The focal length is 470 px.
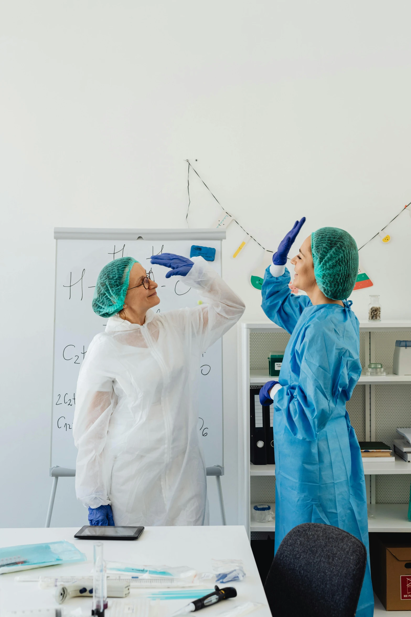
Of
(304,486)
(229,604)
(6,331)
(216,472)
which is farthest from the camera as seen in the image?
(6,331)

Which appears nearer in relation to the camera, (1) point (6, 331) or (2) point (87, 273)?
(2) point (87, 273)

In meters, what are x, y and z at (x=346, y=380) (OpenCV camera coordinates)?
(0.52, 0.26, 1.72)

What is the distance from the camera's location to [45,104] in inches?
112

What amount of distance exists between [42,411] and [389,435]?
6.73 feet

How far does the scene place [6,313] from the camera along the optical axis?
2.78 meters

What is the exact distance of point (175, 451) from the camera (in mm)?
1852

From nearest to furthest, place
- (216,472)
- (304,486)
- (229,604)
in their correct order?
1. (229,604)
2. (304,486)
3. (216,472)

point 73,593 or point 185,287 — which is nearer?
point 73,593

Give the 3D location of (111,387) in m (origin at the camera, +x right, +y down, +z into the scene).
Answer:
(-0.38, 0.32, 1.89)

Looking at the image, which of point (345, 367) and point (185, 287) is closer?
point (345, 367)

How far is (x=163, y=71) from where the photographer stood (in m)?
2.82

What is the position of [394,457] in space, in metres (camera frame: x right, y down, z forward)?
(1.00, 0.79, 2.47)

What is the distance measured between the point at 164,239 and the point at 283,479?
1.26 metres

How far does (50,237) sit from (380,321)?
6.43 feet

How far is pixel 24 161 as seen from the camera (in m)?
2.83

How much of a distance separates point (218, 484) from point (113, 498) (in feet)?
2.27

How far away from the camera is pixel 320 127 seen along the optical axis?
2.83 meters

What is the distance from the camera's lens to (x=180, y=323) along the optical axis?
2008 mm

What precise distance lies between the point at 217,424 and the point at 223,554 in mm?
1054

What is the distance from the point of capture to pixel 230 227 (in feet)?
9.21

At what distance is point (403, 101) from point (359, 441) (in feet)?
6.69

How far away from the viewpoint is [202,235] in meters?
2.36
